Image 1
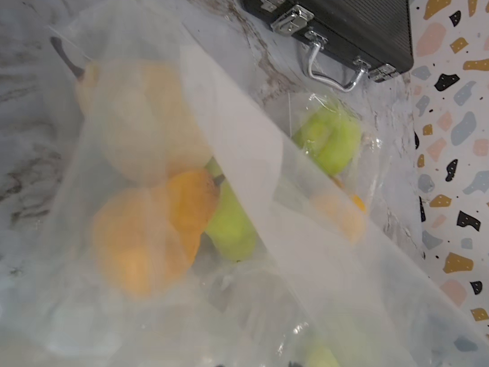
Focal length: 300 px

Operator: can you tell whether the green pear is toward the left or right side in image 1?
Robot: Right
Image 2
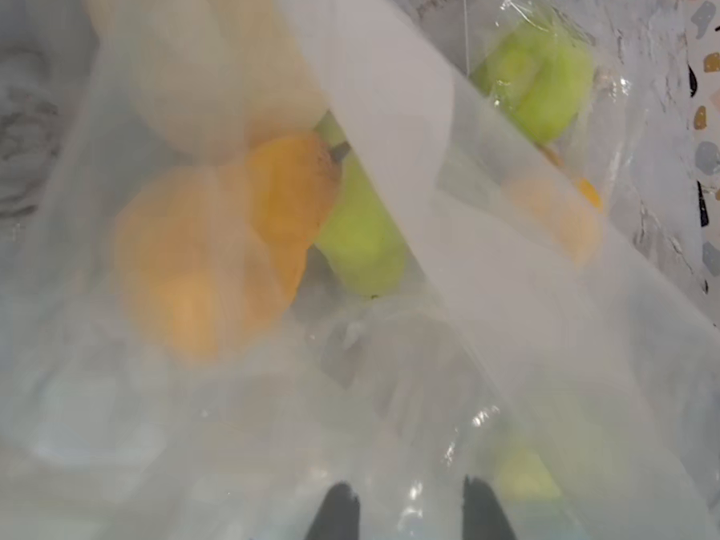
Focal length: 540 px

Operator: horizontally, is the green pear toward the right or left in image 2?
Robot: Right
